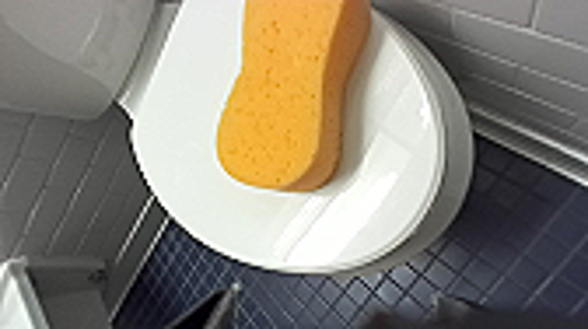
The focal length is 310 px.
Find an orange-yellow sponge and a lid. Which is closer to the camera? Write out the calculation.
Orange-yellow sponge: pixel (306, 33), depth ≈ 28.6 cm
Lid: pixel (320, 232), depth ≈ 31.7 cm
Compare the depths: 28.6 < 31.7
Closer to the camera: orange-yellow sponge
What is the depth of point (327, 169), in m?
0.297
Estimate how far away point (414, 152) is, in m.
0.273
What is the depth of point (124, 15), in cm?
52.9
